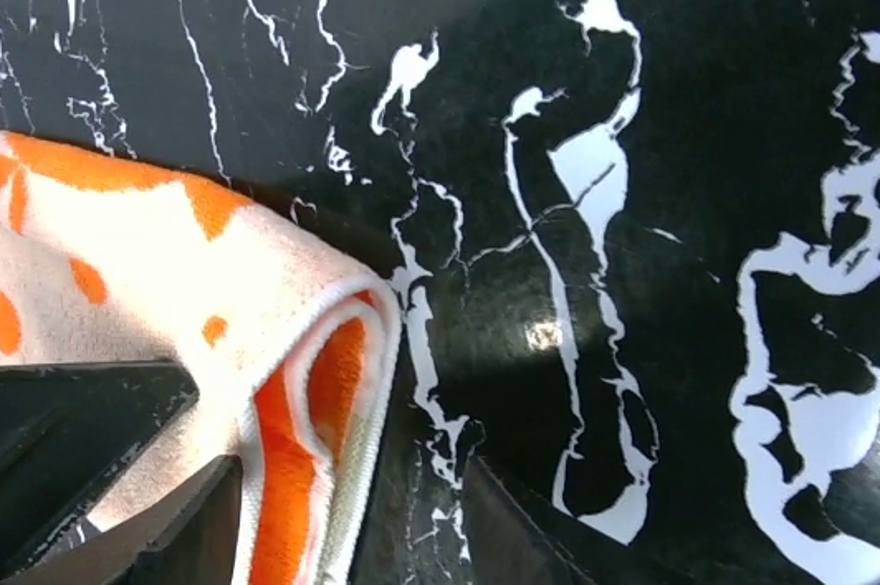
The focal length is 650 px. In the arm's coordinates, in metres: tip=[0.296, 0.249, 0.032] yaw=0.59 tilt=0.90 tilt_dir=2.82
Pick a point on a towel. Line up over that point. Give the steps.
Towel: at (19, 250)
Spot straight below the gripper: (402, 453)
Gap right in the image ≈ -0.137 m
Gap up in the image ≈ 0.053 m
Image right, in the arm's axes = (cos(yaw), sin(yaw)) = (cos(0.59), sin(0.59)) = (0.831, 0.556)
Image up, in the arm's axes = (-sin(yaw), cos(yaw)) = (-0.556, 0.831)
Move = gap right · image right + gap up · image up = -0.137 · (0.831, 0.556) + 0.053 · (-0.556, 0.831) = (-0.143, -0.032) m
Target = tip + move = (0.296, 0.249) + (-0.143, -0.032) = (0.153, 0.217) m
Length of the move = √((-0.143)² + (-0.032)²) = 0.147 m
Lined up to begin with (within 0.02 m)? 0.147 ≥ 0.02, so no
